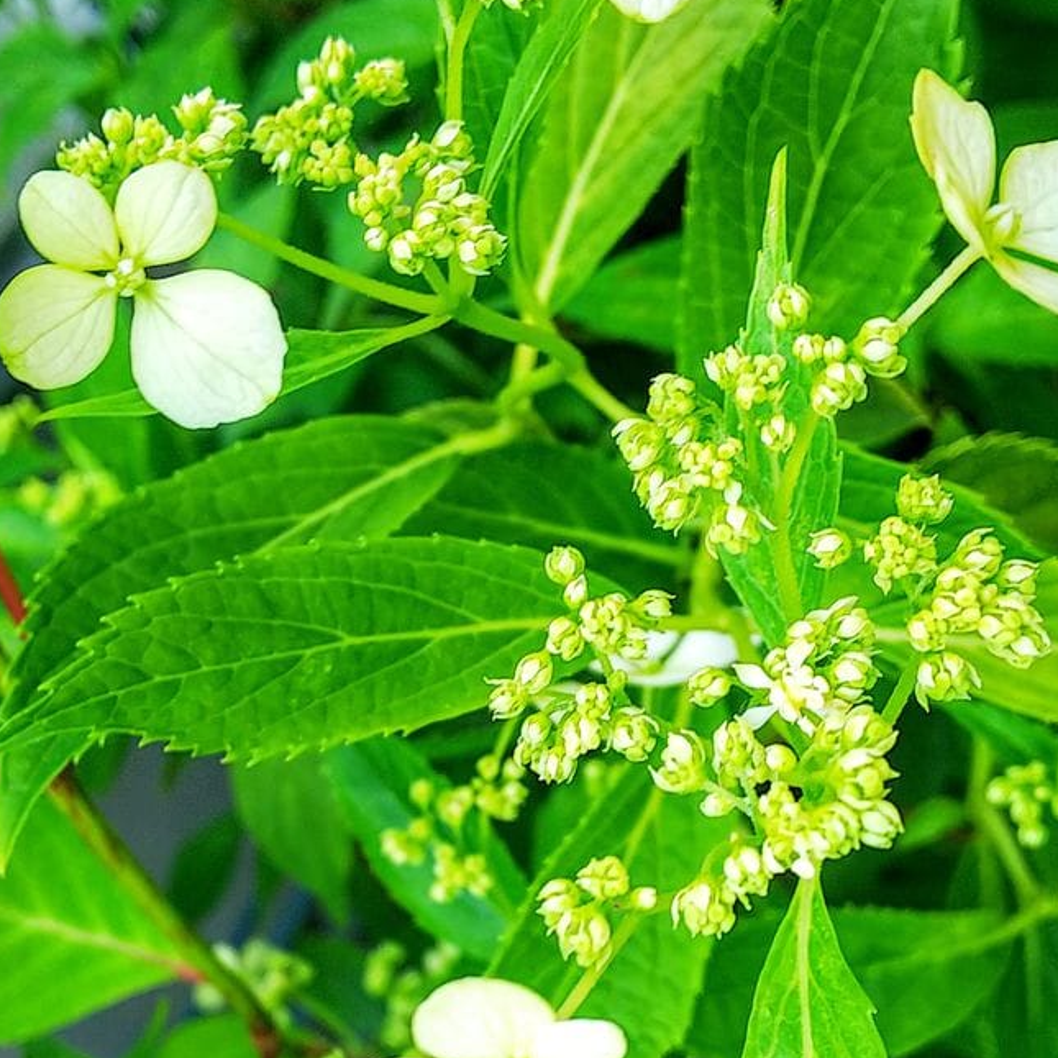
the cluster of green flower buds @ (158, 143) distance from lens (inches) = 6.0
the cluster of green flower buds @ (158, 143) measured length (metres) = 0.015
